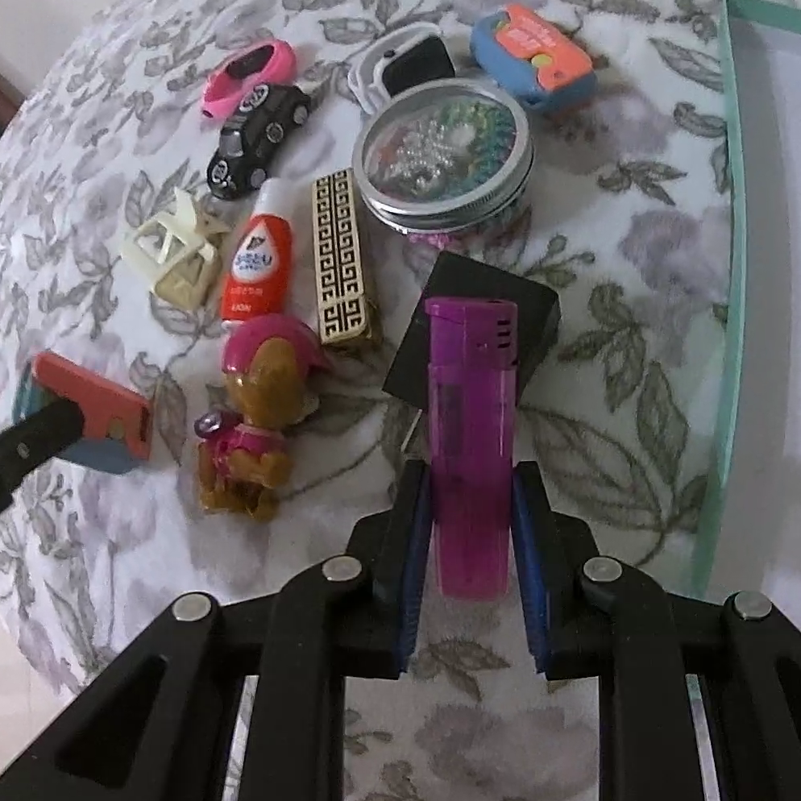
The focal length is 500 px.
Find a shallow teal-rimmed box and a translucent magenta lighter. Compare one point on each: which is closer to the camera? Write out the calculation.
Shallow teal-rimmed box: pixel (740, 8), depth ~ 18.0 cm
Translucent magenta lighter: pixel (471, 332), depth ~ 10.9 cm
Compare the depths: 10.9 < 18.0
Answer: translucent magenta lighter
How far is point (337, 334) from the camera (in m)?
0.177
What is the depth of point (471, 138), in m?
0.174
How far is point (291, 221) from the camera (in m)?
0.211
